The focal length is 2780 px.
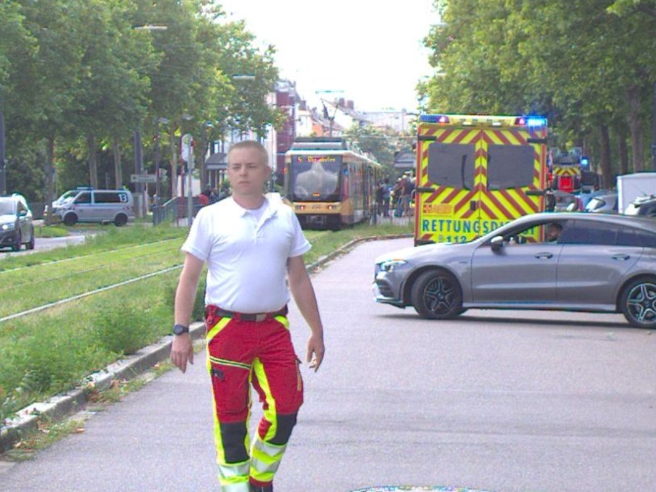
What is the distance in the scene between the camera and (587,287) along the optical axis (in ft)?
116

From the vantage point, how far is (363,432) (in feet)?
59.5

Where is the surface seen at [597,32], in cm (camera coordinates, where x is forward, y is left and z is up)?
(7477, -724, 570)

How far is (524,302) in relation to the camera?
35.4 metres

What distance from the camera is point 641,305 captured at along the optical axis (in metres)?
35.1

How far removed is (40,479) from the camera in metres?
14.7

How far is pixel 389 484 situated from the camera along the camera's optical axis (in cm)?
1474

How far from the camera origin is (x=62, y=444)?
16.6 metres

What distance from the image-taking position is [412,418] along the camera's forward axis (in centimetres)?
1914

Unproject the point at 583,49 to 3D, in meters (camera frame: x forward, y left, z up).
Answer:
(76.41, -7.01, 5.36)

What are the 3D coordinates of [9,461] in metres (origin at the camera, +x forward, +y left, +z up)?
(15.52, 1.78, -1.19)

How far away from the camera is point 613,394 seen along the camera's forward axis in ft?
72.5
